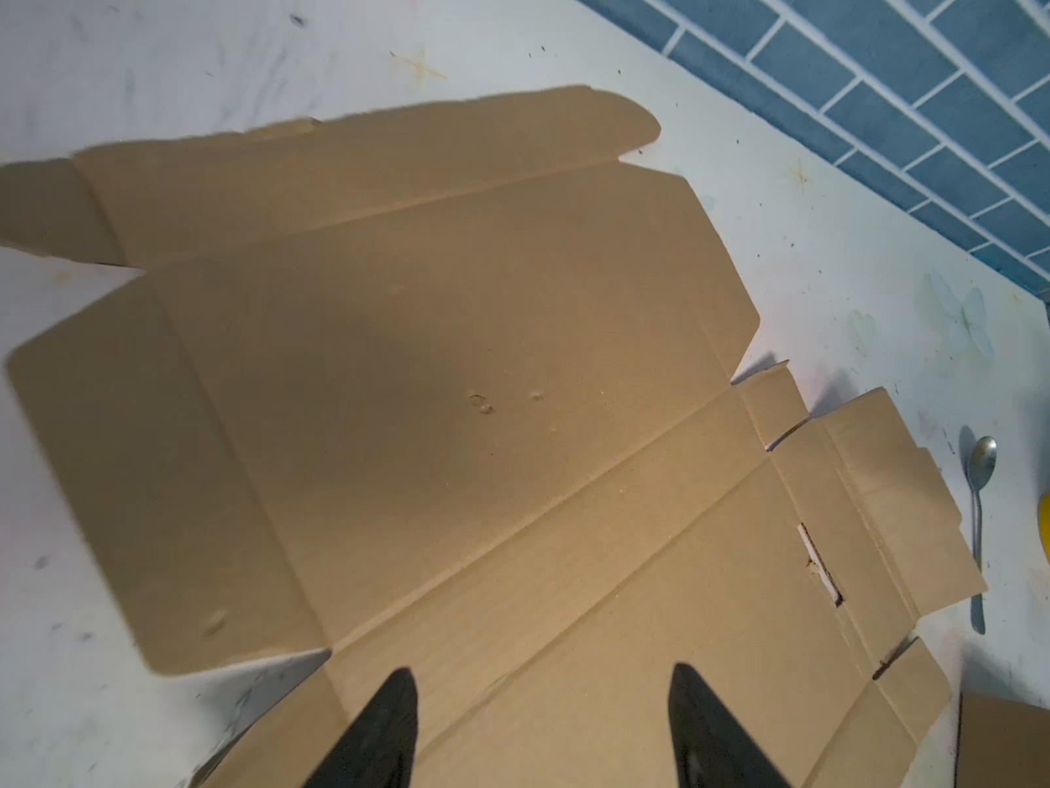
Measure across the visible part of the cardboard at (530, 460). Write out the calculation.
Actual size ≈ 49.1 cm
Edge pixels: (75, 516), (899, 416)
Apparent size = √((899 − 75)² + (516 − 416)²) = 830 px
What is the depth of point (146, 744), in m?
0.151
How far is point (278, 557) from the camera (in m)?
0.177
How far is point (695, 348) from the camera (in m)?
0.295
